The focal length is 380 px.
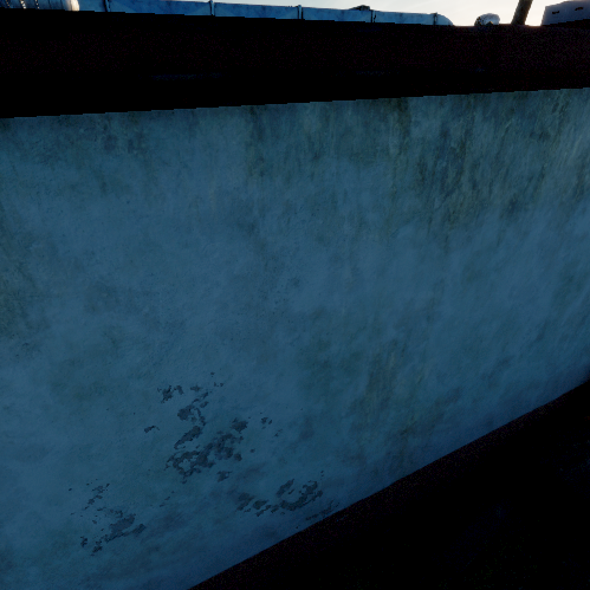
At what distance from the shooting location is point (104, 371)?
1.69 metres

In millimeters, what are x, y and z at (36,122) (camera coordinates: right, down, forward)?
(-844, -560, 1228)

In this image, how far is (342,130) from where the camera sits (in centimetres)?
177

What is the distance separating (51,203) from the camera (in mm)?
1336

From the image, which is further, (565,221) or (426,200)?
(565,221)

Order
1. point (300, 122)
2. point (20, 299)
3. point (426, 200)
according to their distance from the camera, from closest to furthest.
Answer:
1. point (20, 299)
2. point (300, 122)
3. point (426, 200)

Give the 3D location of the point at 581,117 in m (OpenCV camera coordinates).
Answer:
(1.81, -1.12, 2.53)

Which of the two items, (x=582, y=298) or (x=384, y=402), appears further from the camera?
(x=582, y=298)

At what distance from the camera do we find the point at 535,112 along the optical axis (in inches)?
91.2

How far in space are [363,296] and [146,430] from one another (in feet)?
4.69

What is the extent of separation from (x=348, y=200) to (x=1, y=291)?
154cm

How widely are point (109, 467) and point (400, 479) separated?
2.70 meters

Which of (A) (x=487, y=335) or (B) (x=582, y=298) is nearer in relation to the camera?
(A) (x=487, y=335)

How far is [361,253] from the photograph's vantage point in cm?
213

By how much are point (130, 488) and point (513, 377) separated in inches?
138

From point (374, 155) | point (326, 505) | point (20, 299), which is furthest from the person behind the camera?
point (326, 505)

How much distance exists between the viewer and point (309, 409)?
2486 mm

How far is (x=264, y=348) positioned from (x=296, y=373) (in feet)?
1.06

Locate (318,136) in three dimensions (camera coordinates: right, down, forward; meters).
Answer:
(0.10, -0.70, 1.72)

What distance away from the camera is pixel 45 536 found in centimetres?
190

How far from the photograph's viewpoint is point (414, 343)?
2.72 m

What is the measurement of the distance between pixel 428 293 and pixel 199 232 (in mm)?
1620

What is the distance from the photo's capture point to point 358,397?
106 inches
